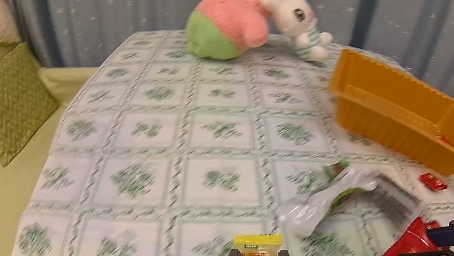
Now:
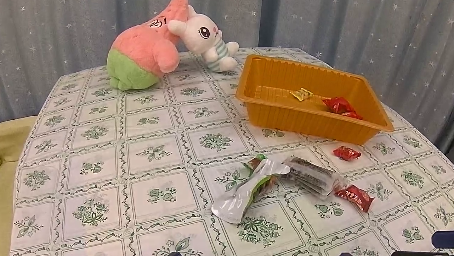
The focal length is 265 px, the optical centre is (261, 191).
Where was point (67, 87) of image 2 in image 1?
[139, 43]
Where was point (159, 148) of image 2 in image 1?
[229, 126]
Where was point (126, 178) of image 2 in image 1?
[183, 151]
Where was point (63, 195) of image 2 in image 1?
[106, 153]
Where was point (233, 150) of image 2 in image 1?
[313, 148]
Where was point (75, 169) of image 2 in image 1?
[127, 128]
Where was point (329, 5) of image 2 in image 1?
[427, 19]
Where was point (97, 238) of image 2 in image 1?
[131, 212]
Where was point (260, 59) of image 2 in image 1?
[355, 56]
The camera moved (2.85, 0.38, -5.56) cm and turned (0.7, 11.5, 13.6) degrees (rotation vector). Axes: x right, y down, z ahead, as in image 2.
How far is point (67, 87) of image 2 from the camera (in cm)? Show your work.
Same point in image 1: (139, 43)
Lens distortion: too large to triangulate
Depth ≈ 50.7 cm
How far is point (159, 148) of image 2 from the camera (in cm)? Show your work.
Same point in image 1: (229, 126)
Lens distortion: too large to triangulate
Depth ≈ 38.8 cm
